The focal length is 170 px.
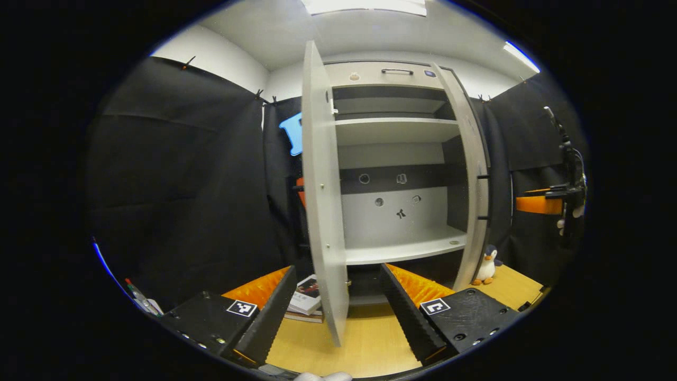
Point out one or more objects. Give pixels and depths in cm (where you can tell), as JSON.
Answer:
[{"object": "cabinet", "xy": [402, 251], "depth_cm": 47.7}, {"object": "table", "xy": [370, 338]}, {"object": "toy penguin", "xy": [486, 267]}]

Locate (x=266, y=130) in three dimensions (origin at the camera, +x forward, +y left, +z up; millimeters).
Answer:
(988, 499, 478)

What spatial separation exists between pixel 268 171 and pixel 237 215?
15.24 inches

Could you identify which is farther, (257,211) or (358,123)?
(257,211)

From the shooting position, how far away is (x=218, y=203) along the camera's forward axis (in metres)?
0.666

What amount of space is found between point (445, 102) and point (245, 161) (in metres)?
1.036

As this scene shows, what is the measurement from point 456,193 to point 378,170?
0.350 meters

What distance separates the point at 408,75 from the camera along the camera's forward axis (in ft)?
1.316

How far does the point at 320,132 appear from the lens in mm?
231

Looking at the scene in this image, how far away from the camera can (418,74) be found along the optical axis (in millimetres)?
398

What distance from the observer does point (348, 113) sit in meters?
0.655

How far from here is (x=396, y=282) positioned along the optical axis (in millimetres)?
108

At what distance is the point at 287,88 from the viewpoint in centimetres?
135.3

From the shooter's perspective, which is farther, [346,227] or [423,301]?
[346,227]

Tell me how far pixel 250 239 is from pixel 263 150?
0.636 meters

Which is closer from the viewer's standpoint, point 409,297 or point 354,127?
point 409,297

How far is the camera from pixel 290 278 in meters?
0.131

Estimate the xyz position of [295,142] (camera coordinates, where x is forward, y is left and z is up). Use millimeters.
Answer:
(1001, 288, 363)
